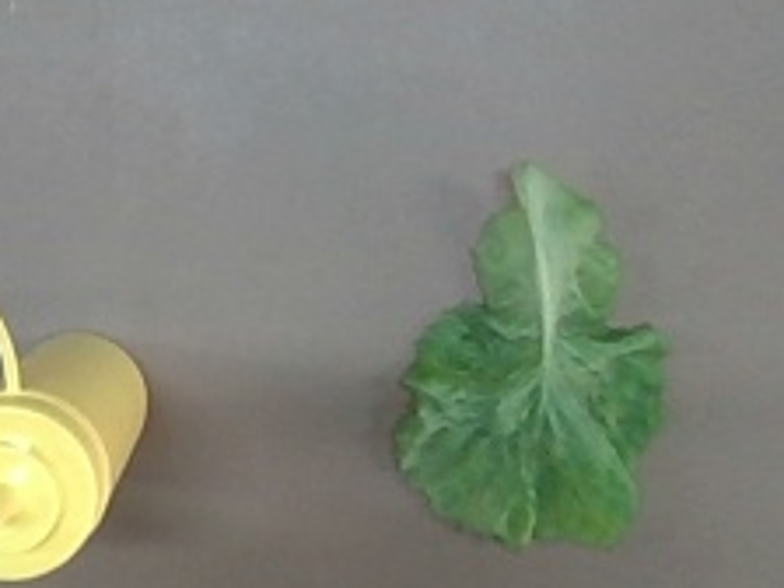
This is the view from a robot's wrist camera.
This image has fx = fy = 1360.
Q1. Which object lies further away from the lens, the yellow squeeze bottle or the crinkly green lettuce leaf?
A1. crinkly green lettuce leaf

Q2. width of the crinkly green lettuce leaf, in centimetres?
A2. 10.7

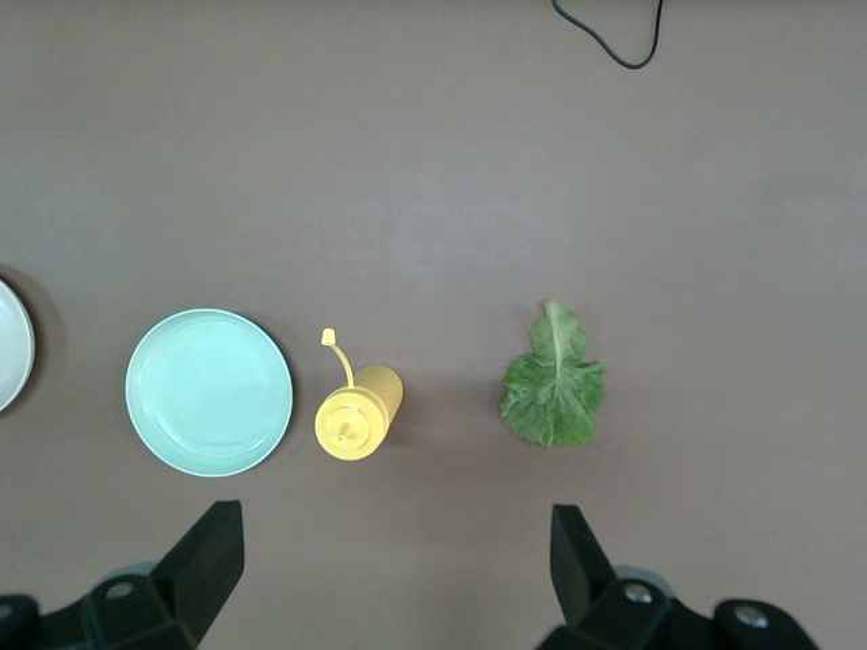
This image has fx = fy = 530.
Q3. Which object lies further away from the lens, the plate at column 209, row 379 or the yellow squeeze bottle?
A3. plate

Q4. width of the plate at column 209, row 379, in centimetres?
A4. 19.5

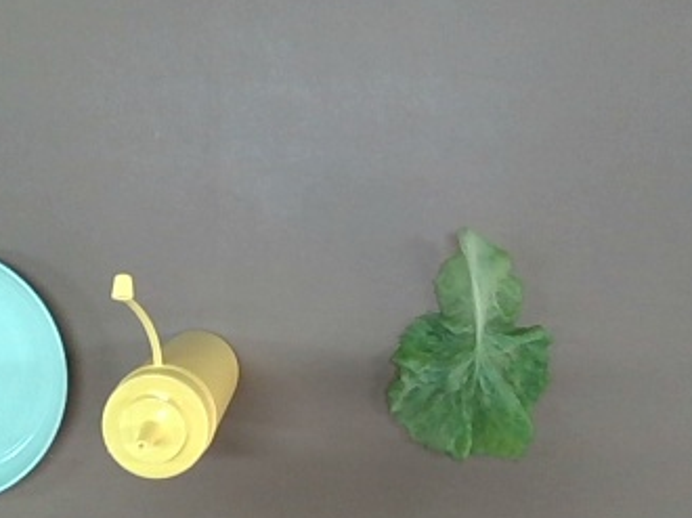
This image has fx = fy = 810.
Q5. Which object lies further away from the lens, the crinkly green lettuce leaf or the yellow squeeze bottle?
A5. crinkly green lettuce leaf

